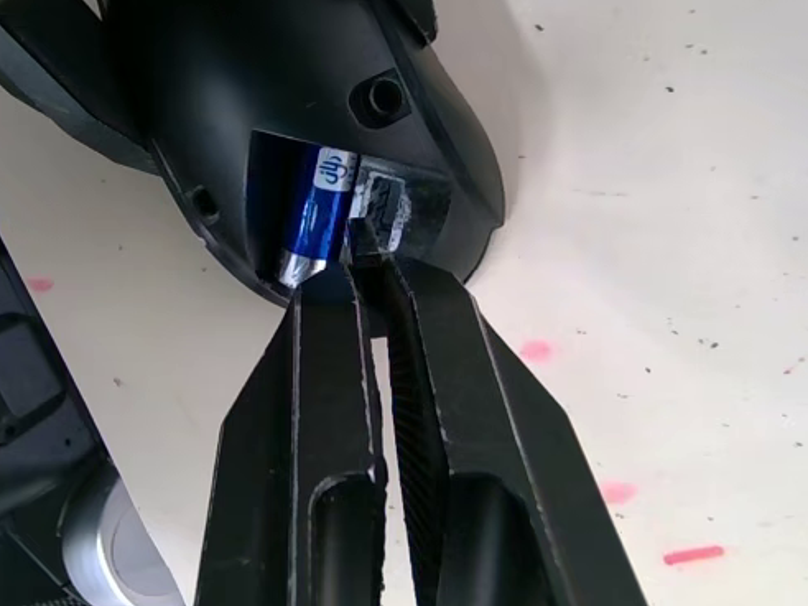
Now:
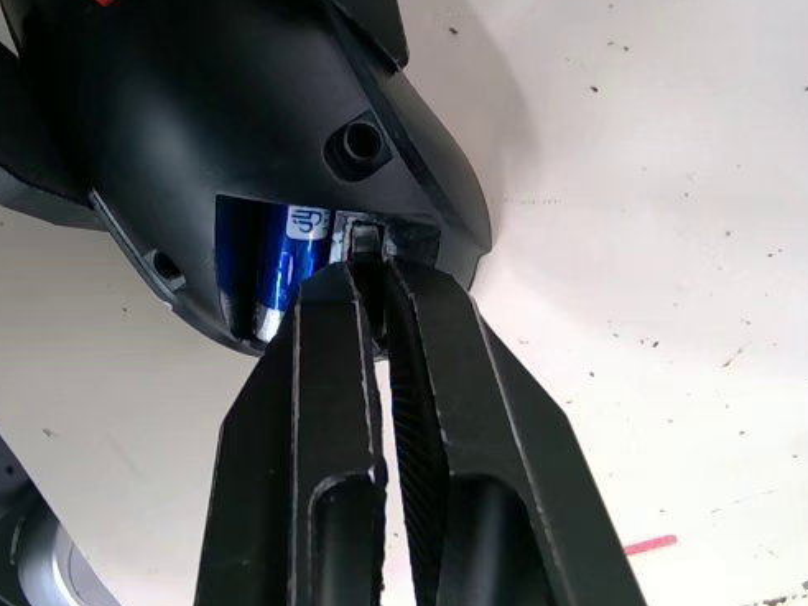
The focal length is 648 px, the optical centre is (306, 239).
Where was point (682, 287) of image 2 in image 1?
[745, 289]
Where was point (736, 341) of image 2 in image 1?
[799, 349]
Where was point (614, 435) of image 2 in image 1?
[666, 434]
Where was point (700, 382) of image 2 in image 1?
[758, 388]
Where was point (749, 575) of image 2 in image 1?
[801, 599]
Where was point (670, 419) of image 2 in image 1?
[725, 423]
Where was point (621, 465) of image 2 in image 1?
[671, 466]
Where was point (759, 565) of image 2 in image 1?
out of view
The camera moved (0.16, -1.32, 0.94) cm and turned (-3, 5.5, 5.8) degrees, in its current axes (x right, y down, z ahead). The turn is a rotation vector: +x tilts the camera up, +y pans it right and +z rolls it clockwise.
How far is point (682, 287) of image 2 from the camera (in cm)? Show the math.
Same point in image 1: (745, 289)
Lens distortion: small
Corrected for the turn = (745, 289) rotated by (3, -5.5, -5.8) degrees = (660, 214)
Shift in y = 214 - 287 = -73 px
Pixels from centre = 214 - 239 = -25 px
Depth = (focal length * move down - pixels from centre * move ahead) / shift = (648 * (-1.32) - (-25) * 0.94) / (-73) = (-855.36 - (-23.5)) / (-73) = -831.86 / (-73) = 11.4 cm
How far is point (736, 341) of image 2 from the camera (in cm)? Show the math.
Same point in image 1: (799, 349)
Lens distortion: too large to triangulate
Depth by eye ~ 11.5 cm
